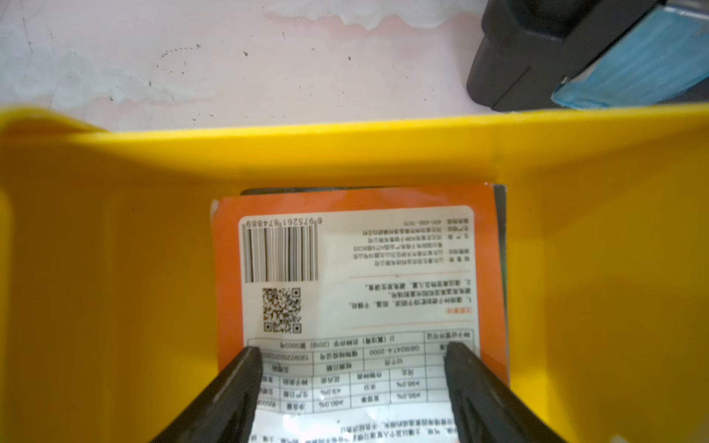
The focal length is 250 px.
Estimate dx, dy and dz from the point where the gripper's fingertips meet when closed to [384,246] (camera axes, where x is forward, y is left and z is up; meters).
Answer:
(0.000, -0.012, 0.040)

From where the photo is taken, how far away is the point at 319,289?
0.311ft

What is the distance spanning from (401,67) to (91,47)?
39.2cm

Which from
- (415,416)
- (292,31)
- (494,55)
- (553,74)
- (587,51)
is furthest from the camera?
(292,31)

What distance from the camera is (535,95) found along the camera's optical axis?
0.18 m

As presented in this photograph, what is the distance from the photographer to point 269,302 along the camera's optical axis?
0.10 meters

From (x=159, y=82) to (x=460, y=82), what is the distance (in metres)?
0.34

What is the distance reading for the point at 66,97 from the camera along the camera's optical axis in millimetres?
319

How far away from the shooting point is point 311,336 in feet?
0.31

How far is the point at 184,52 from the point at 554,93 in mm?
375

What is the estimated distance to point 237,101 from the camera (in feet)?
0.93

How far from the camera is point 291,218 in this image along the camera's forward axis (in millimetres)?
95

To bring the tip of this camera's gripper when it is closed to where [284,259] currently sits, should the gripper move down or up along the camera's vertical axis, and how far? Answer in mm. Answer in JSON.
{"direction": "up", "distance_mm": 35}

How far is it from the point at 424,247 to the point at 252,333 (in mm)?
72

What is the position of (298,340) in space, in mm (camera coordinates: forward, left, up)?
(94, 20, -44)

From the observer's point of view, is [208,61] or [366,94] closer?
[366,94]

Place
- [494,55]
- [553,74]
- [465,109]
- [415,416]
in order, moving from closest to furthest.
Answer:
[415,416] < [553,74] < [494,55] < [465,109]

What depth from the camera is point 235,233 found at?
0.314 feet

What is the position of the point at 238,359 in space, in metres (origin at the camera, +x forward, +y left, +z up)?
(0.084, 0.038, -0.045)

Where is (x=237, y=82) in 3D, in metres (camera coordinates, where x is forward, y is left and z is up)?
(0.284, 0.130, 0.144)

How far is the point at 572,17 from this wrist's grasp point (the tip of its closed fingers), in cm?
18.1

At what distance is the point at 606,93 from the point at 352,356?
19.9 centimetres

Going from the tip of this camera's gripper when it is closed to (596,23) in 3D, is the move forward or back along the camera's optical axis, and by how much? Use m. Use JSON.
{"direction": "forward", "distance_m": 0.021}

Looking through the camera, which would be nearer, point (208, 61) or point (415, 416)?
point (415, 416)

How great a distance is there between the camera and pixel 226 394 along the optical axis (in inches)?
2.82

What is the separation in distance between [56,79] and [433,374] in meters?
0.52

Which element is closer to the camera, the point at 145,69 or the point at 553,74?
the point at 553,74
